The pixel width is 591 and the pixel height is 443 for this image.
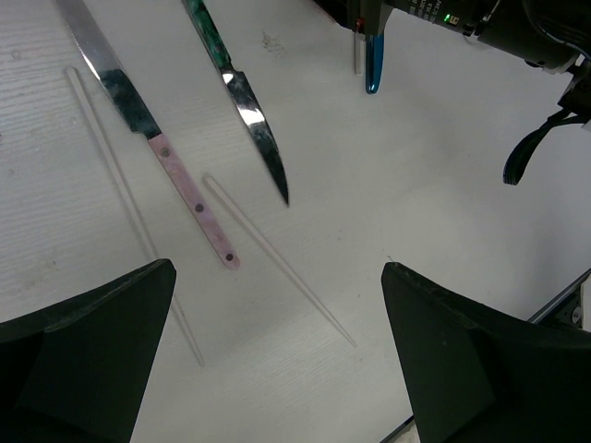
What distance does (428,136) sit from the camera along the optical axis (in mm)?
382

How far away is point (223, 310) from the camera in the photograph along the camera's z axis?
0.294 meters

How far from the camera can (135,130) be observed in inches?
9.43

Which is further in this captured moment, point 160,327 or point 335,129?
point 335,129

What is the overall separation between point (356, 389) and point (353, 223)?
0.183 metres

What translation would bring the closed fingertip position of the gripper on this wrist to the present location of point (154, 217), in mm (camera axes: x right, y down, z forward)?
(-92, -24, 106)

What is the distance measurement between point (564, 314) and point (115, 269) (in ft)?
2.226

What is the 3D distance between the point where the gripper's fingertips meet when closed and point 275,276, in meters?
0.166

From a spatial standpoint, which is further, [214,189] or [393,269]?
[214,189]

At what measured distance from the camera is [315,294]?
0.338m

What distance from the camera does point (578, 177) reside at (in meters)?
0.566

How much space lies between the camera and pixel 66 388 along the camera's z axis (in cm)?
8.0

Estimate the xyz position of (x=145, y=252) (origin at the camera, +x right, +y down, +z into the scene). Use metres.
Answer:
(-0.104, 0.018, 0.256)

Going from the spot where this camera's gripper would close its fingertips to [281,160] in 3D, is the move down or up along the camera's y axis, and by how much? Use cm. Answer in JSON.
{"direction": "up", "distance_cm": 7.2}

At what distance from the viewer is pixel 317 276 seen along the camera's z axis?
1.102ft

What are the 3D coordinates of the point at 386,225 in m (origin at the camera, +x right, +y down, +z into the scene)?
(0.097, -0.002, 0.370)

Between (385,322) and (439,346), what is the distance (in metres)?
0.312

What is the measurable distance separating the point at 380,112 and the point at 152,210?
227 mm

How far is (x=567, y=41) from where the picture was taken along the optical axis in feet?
0.617

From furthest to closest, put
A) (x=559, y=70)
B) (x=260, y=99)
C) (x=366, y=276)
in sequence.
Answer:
(x=366, y=276)
(x=260, y=99)
(x=559, y=70)

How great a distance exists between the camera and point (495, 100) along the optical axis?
430 mm

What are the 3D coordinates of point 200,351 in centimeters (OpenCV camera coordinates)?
(-7.3, 10.0, 28.9)

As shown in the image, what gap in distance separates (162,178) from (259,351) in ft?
0.551

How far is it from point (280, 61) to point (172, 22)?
0.084 metres

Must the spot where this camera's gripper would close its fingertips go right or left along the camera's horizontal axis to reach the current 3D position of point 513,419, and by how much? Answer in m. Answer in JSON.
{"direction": "right", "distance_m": 0.047}

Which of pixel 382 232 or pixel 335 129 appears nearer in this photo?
pixel 335 129

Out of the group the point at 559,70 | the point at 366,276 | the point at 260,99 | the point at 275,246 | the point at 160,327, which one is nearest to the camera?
the point at 160,327
